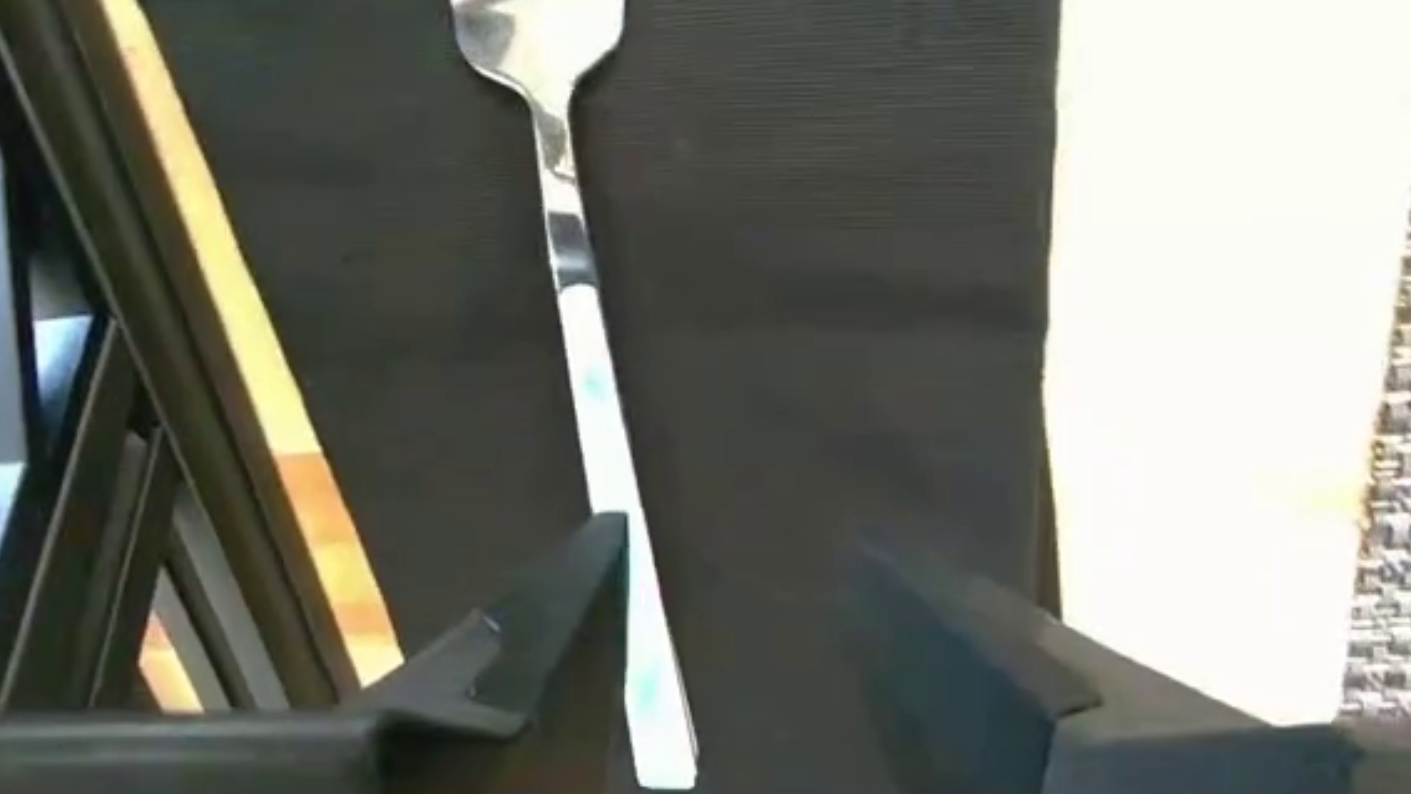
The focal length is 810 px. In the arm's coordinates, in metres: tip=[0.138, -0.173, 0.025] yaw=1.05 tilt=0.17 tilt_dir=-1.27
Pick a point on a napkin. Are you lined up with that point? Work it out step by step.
Napkin: at (827, 275)
Spot straight below the gripper: (744, 414)
Gap right in the picture ~ 0.012 m
Gap up in the picture ~ 0.027 m
Picture right, in the arm's axes = (cos(yaw), sin(yaw)) = (cos(1.05), sin(1.05)) = (0.498, 0.867)
Picture up, in the arm's axes = (-sin(yaw), cos(yaw)) = (-0.867, 0.498)
Move = gap right * picture right + gap up * picture up = 0.012 * (0.498, 0.867) + 0.027 * (-0.867, 0.498) = (-0.017, 0.024) m
Target = tip + move = (0.138, -0.173) + (-0.017, 0.024) = (0.121, -0.149) m
Distance to move = sqrt((-0.017)**2 + 0.024**2) = 0.029 m
Lined up (within 0.02 m)? 0.029 >= 0.02, so no
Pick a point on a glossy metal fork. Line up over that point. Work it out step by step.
Glossy metal fork: at (583, 324)
Spot straight below the gripper: (744, 414)
Gap right in the picture ~ -0.028 m
Gap up in the picture ~ 0.016 m
Picture right, in the arm's axes = (cos(yaw), sin(yaw)) = (cos(1.05), sin(1.05)) = (0.498, 0.867)
Picture up, in the arm's axes = (-sin(yaw), cos(yaw)) = (-0.867, 0.498)
Move = gap right * picture right + gap up * picture up = -0.028 * (0.498, 0.867) + 0.016 * (-0.867, 0.498) = (-0.028, -0.016) m
Target = tip + move = (0.138, -0.173) + (-0.028, -0.016) = (0.110, -0.189) m
Distance to move = sqrt((-0.028)**2 + (-0.016)**2) = 0.032 m
Lined up before the move (within 0.02 m)? 0.032 >= 0.02, so no
